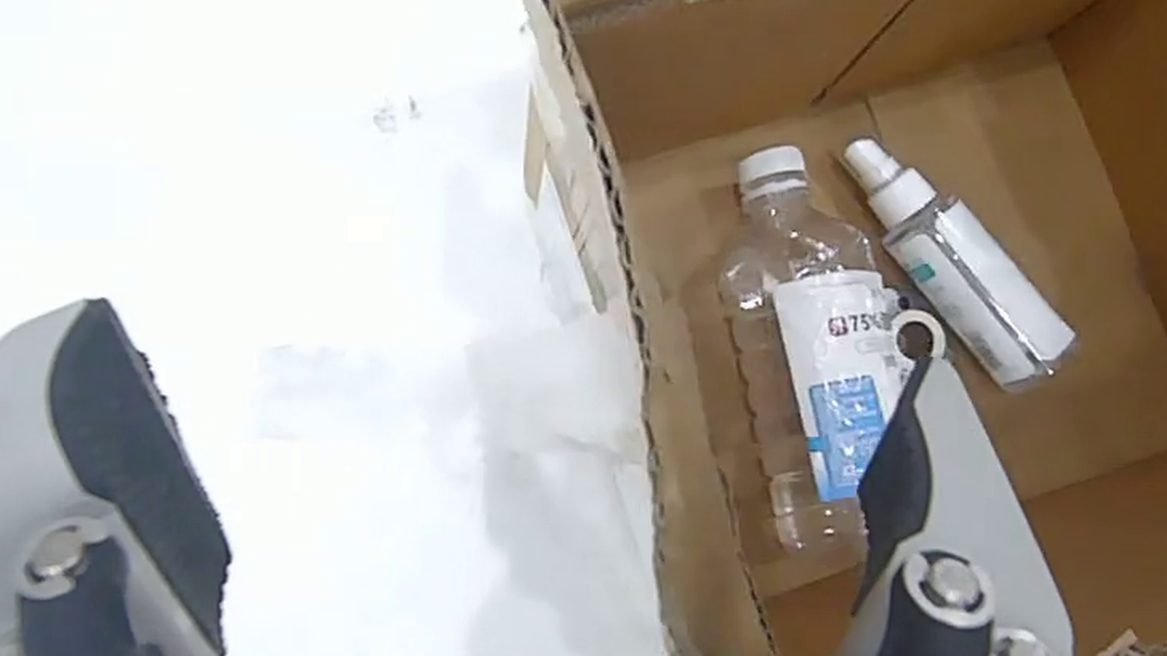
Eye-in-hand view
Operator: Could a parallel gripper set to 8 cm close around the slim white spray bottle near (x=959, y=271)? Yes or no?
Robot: Yes
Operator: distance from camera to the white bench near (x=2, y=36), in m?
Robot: 0.385 m
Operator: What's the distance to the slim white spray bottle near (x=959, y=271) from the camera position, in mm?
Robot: 347 mm
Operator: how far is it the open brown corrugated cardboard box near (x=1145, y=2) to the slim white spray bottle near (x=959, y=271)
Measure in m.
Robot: 0.155 m
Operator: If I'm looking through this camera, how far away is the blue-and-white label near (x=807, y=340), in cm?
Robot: 31.7 cm
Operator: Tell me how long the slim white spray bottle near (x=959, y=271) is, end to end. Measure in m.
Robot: 0.139 m
